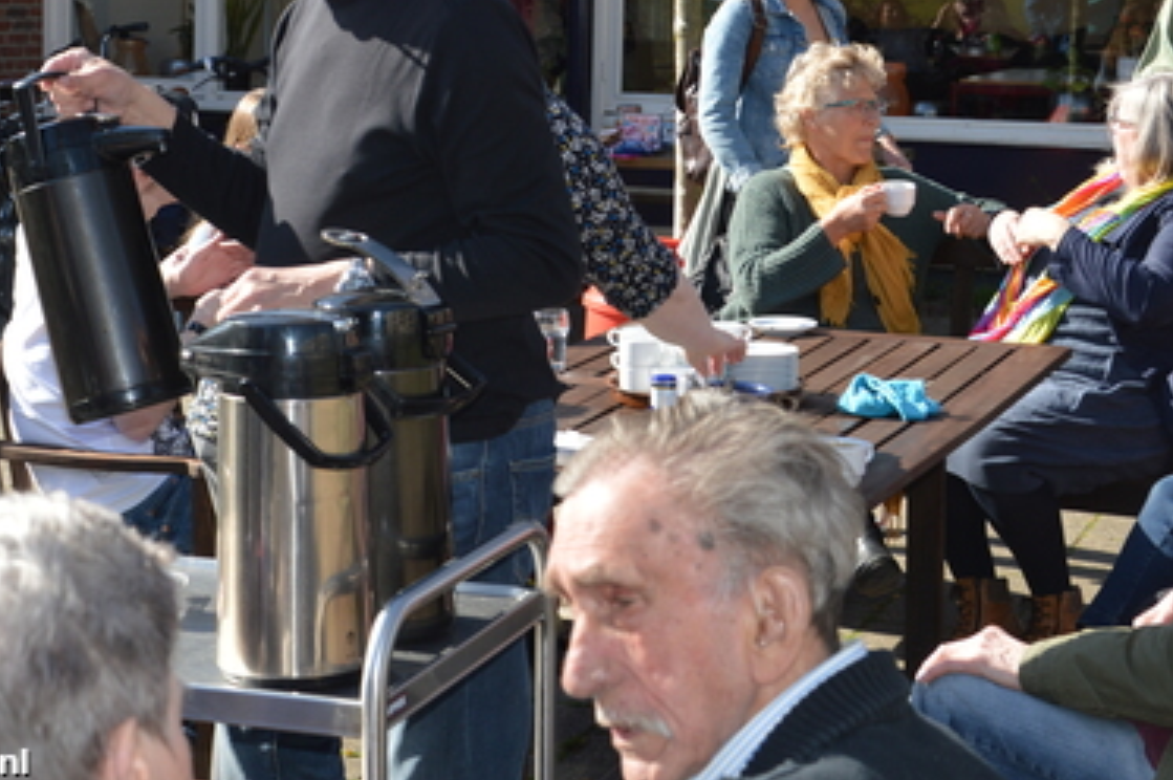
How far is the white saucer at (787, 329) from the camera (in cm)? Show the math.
Endpoints: (747, 326), (819, 326)
True size ~ 16.4 cm
Apparent size = 819 - 747 = 72 px
Focal length ~ 2050 px
Distance from the camera = focal length * true size / apparent size = 2050 * 16.4 / 72 = 466.9 cm
